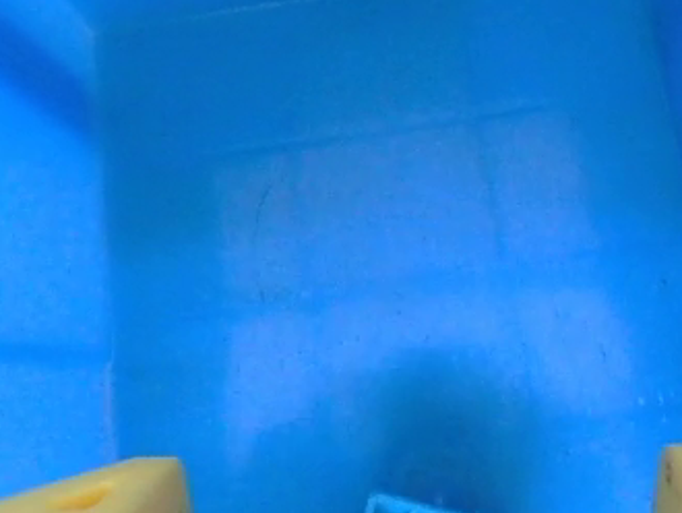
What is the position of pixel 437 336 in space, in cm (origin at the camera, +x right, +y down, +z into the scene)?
(2.0, 1.6, 16.4)

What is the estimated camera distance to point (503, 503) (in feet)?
0.52

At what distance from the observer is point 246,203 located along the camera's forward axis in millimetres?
173

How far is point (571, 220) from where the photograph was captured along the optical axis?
165 mm

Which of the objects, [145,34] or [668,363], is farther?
[145,34]

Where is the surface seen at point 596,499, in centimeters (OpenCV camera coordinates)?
(4.9, 4.7, 15.7)

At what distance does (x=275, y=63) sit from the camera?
17.7 cm

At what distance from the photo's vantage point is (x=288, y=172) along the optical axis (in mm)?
173

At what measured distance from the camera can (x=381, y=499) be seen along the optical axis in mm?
152

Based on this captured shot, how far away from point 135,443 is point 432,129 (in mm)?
88

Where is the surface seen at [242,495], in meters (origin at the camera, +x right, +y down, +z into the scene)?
(-0.019, 0.046, 0.165)

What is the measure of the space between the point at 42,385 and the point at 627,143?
12.2 centimetres

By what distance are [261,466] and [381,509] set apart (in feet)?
0.09

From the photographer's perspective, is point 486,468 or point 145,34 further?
point 145,34

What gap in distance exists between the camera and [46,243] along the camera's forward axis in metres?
0.15

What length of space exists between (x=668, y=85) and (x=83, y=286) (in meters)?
0.13

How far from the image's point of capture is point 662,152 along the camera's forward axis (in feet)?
0.54

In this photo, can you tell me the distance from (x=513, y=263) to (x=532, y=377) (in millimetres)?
23

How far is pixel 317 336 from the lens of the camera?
16.7 centimetres

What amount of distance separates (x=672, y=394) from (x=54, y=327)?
11.8cm

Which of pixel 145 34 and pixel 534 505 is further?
pixel 145 34
